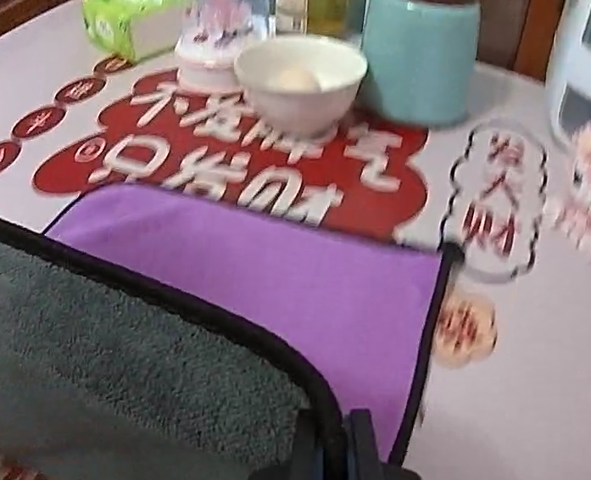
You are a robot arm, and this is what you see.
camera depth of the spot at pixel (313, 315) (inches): 12.3
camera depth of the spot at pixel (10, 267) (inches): 6.5
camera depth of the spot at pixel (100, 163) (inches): 17.0
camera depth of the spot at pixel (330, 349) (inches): 11.6
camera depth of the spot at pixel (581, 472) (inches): 9.4
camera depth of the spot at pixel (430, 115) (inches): 18.1
